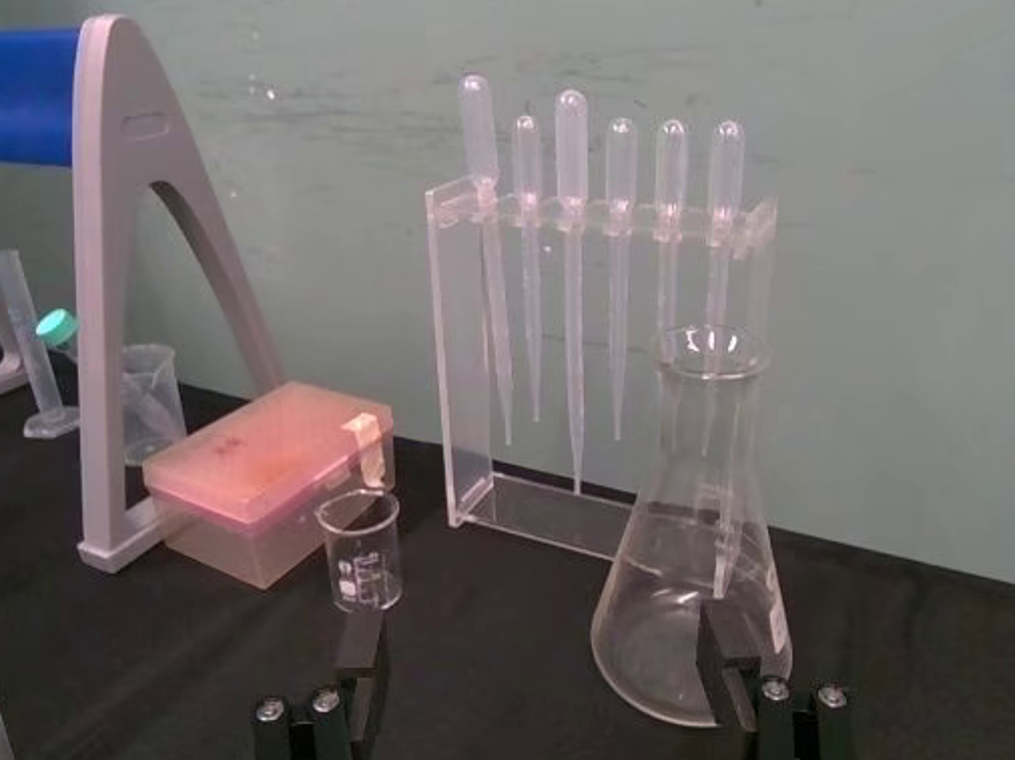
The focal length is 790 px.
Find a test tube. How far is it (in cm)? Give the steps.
Pixel: (55, 420)
Edges: (19, 255), (54, 436)
Span in pixels = √((54 − 19)² + (436 − 255)²) = 184 px
Real span ≈ 13.1 cm
Depth = focal length × real span / span in pixels = 790 × 13.1 / 184 = 56.2 cm
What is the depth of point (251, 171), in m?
0.880
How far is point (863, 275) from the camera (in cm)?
60.3
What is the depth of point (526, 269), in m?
0.393
